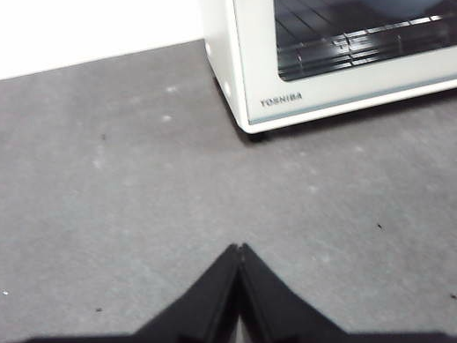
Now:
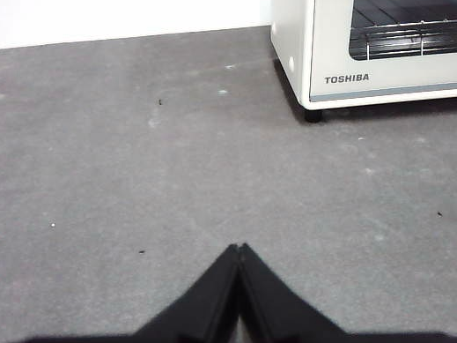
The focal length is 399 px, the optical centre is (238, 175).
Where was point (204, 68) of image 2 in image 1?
[146, 93]
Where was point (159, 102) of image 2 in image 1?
[103, 138]
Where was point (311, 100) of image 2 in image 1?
[250, 123]
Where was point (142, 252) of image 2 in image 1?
[99, 311]
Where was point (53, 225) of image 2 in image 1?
[6, 293]
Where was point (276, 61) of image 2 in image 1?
[215, 79]
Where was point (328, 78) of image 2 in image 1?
[263, 102]
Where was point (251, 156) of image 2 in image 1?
[200, 187]
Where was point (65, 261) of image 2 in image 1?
[22, 332]
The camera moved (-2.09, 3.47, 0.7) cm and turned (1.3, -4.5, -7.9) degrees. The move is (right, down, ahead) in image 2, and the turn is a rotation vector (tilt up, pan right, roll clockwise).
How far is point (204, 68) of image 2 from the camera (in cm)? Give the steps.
Match in image 1: (146, 93)
Lens distortion: small
Corrected for the turn = (146, 93) rotated by (-1.3, 4.5, 7.9) degrees = (190, 94)
Shift in y = 94 - 68 = 26 px
Pixels from centre = 94 - 175 = -81 px
Depth = (focal length · move down - pixels from centre · move ahead) / shift = (399 · 3.47 - (-81) · 0.7) / 26 = (1384.53 - (-56.7)) / 26 = 1441.23 / 26 = 55.4 cm
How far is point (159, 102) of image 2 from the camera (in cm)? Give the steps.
Match in image 1: (103, 138)
Lens distortion: small
Corrected for the turn = (103, 138) rotated by (-1.3, 4.5, 7.9) degrees = (143, 132)
Shift in y = 132 - 102 = 30 px
Pixels from centre = 132 - 175 = -43 px
Depth = (focal length · move down - pixels from centre · move ahead) / shift = (399 · 3.47 - (-43) · 0.7) / 30 = (1384.53 - (-30.1)) / 30 = 1414.63 / 30 = 47.2 cm
